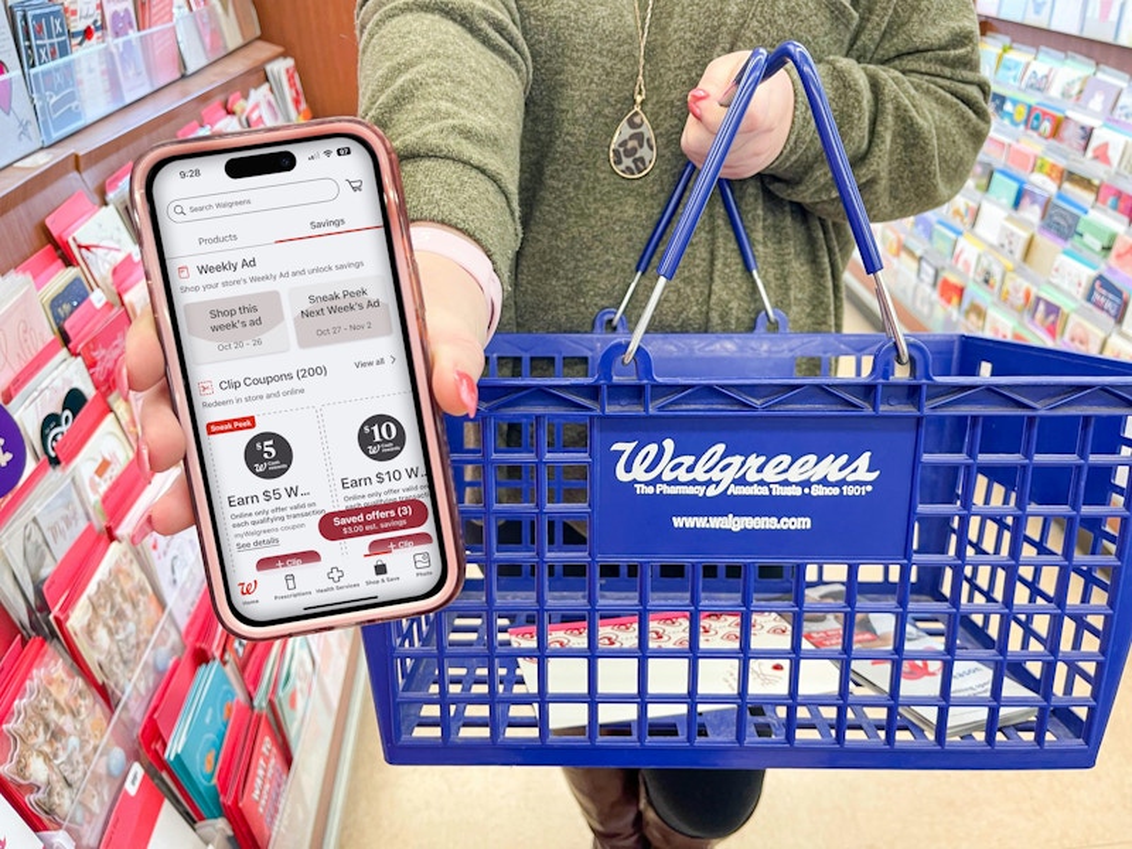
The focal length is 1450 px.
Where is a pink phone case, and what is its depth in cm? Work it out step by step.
Position in the image: (415, 344)
Edge pixels: (253, 132), (360, 624)
Size in the image = √((360 - 253)² + (624 - 132)²) = 504 px
Physical size ≈ 16.1 cm
Distance = focal length × physical size / size in the image = 1450 × 16.1 / 504 = 46.3 cm
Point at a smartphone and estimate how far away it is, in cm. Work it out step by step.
Position in the image: (300, 374)
Edge pixels: (249, 132), (351, 624)
Size in the image = √((351 - 249)² + (624 - 132)²) = 502 px
Physical size ≈ 16.2 cm
Distance = focal length × physical size / size in the image = 1450 × 16.2 / 502 = 46.8 cm
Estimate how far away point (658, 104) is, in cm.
63.8
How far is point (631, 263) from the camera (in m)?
0.659
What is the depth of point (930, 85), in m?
0.618
